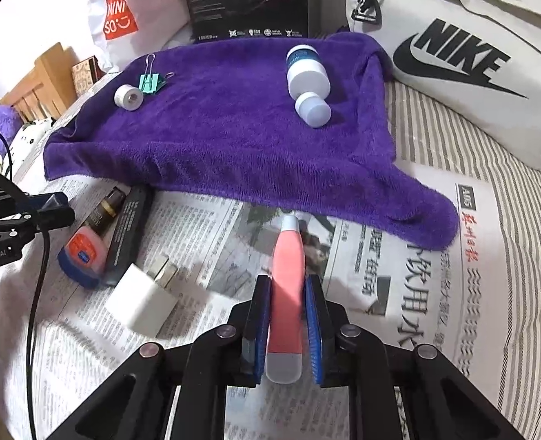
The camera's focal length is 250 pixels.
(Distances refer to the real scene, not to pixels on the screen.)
est. distance the point at (245, 380) to the point at (407, 125)	22 cm
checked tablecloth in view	N
can see the smooth pink tube	Y
